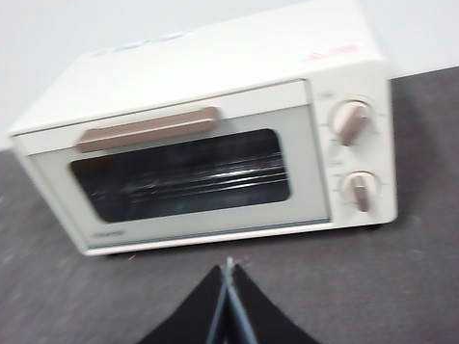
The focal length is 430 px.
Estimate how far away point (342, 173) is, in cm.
41.5
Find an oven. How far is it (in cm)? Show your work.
Pixel: (201, 135)
Opposite edges: (14, 148), (390, 107)
Apparent size = √((390 - 14)² + (148 - 107)²) = 378 px
Physical size ≈ 36.1 cm
Depth = focal length · physical size / apparent size = 430 · 36.1 / 378 = 41.1 cm
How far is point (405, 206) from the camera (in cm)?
49.8
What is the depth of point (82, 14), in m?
0.732
